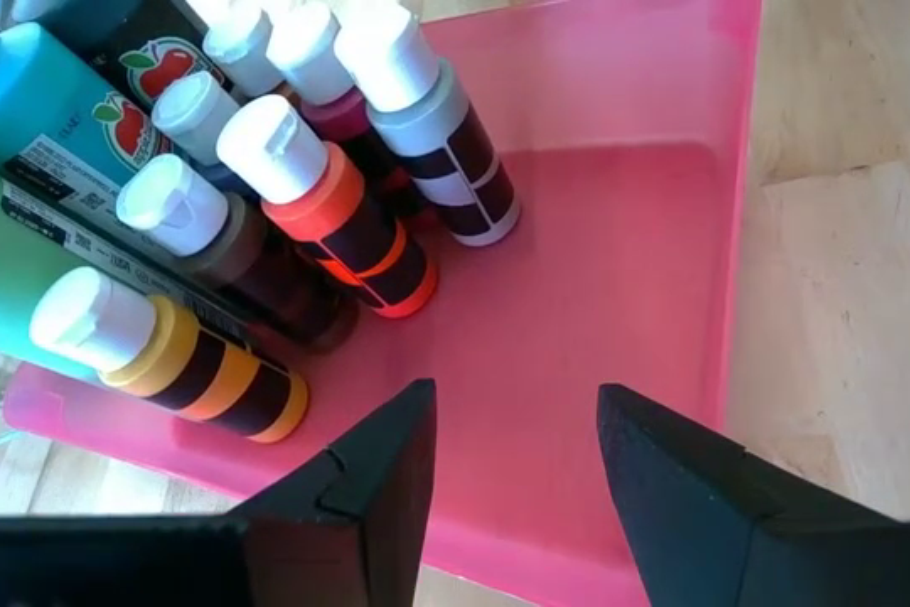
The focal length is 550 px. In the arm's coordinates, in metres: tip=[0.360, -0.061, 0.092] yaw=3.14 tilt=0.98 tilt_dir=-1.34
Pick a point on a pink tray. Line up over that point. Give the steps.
Pink tray: pixel (588, 304)
Where the gripper would land: (587, 506)
Gap right in the picture ≈ 0.010 m
Gap up in the picture ≈ 0.072 m
Picture right, in the arm's axes = (cos(yaw), sin(yaw)) = (cos(3.14), sin(3.14)) = (-1.000, 0.002)
Picture up, in the arm's axes = (-sin(yaw), cos(yaw)) = (-0.002, -1.000)
Move = gap right × picture right + gap up × picture up = 0.010 × (-1.000, 0.002) + 0.072 × (-0.002, -1.000) = (-0.010, -0.072) m
Goal = tip + move = (0.360, -0.061) + (-0.010, -0.072) = (0.350, -0.133) m
Distance to move = √((-0.010)² + (-0.072)²) = 0.073 m
Lined up before moving (within 0.02 m)? 0.073 ≥ 0.02, so no
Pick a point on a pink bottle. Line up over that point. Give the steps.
Pink bottle: pixel (300, 53)
Where the gripper would land: (587, 506)
Gap right in the picture ≈ -0.060 m
Gap up in the picture ≈ 0.122 m
Picture right, in the arm's axes = (cos(yaw), sin(yaw)) = (cos(3.14), sin(3.14)) = (-1.000, 0.002)
Picture up, in the arm's axes = (-sin(yaw), cos(yaw)) = (-0.002, -1.000)
Move = gap right × picture right + gap up × picture up = -0.060 × (-1.000, 0.002) + 0.122 × (-0.002, -1.000) = (0.060, -0.122) m
Goal = tip + move = (0.360, -0.061) + (0.060, -0.122) = (0.420, -0.183) m
Distance to move = √(0.060² + (-0.122)²) = 0.136 m
Lined up before moving (within 0.02 m)? 0.136 ≥ 0.02, so no
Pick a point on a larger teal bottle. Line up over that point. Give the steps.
Larger teal bottle: pixel (27, 110)
Where the gripper would land: (587, 506)
Gap right in the picture ≈ -0.136 m
Gap up in the picture ≈ 0.096 m
Picture right, in the arm's axes = (cos(yaw), sin(yaw)) = (cos(3.14), sin(3.14)) = (-1.000, 0.002)
Picture up, in the arm's axes = (-sin(yaw), cos(yaw)) = (-0.002, -1.000)
Move = gap right × picture right + gap up × picture up = -0.136 × (-1.000, 0.002) + 0.096 × (-0.002, -1.000) = (0.136, -0.096) m
Goal = tip + move = (0.360, -0.061) + (0.136, -0.096) = (0.496, -0.157) m
Distance to move = √(0.136² + (-0.096)²) = 0.166 m
Lined up before moving (within 0.02 m)? 0.166 ≥ 0.02, so no
